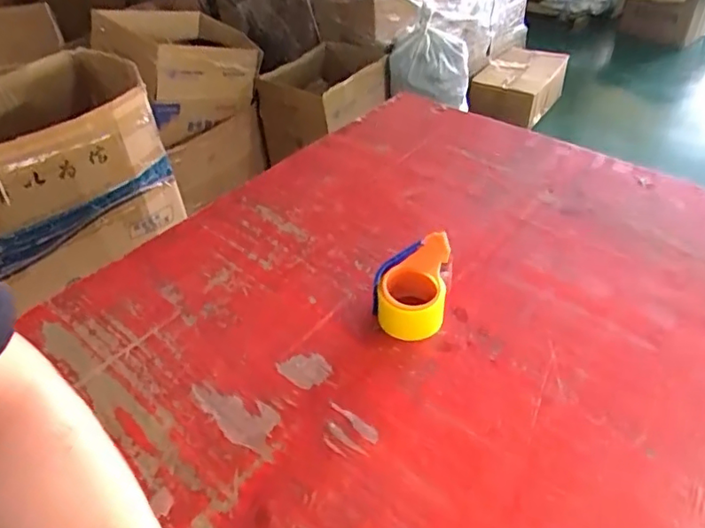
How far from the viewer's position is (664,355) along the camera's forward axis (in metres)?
0.743

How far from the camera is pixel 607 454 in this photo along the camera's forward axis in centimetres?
64.0

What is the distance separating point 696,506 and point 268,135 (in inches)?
66.15

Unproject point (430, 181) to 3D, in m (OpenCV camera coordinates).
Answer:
(0.150, -0.159, 1.075)

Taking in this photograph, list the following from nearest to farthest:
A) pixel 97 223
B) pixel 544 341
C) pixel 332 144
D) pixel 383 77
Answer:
pixel 544 341
pixel 332 144
pixel 97 223
pixel 383 77

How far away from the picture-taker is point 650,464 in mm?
632

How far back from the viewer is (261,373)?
0.751 m

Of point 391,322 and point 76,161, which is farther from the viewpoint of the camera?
point 76,161

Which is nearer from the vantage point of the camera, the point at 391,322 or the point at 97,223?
the point at 391,322

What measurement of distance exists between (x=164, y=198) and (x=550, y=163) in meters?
0.998

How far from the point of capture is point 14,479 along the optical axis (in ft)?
1.182

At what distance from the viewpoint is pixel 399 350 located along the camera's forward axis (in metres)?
0.778

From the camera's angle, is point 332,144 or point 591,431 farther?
point 332,144

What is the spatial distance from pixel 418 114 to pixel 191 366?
761 mm

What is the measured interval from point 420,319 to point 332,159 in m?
0.527

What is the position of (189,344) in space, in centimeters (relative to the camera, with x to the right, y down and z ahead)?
(-23.2, 11.4, 79.7)

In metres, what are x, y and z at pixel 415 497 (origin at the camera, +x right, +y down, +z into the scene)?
(0.070, 0.259, 0.621)

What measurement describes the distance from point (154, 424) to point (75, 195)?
0.835 metres

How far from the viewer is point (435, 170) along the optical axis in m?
1.092

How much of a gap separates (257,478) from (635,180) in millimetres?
852

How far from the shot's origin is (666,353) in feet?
2.447

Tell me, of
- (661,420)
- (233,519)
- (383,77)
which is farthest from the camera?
(383,77)

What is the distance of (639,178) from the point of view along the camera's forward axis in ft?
3.432
